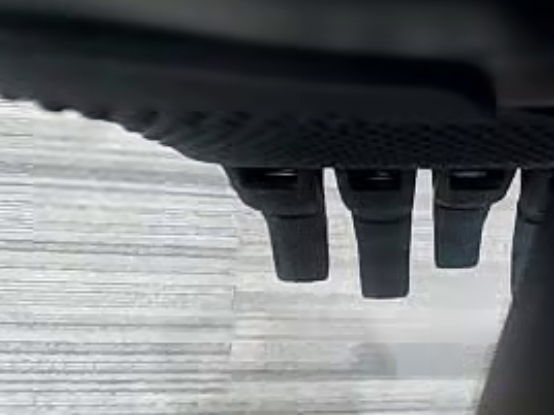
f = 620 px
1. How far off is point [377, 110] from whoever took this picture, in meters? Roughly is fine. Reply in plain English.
From the viewpoint of this photo, point [377, 110] is 0.07 meters away.
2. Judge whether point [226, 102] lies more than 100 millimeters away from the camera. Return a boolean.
False
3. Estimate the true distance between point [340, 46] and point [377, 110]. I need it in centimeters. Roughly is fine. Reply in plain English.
Point [340, 46] and point [377, 110] are 1 centimeter apart.
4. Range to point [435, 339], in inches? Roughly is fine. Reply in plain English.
The distance between the lens and point [435, 339] is 23 inches.
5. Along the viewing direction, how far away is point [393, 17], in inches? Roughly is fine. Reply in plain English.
The range from the camera to point [393, 17] is 2 inches.
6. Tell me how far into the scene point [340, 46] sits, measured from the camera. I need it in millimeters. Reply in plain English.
The camera is separated from point [340, 46] by 63 millimeters.
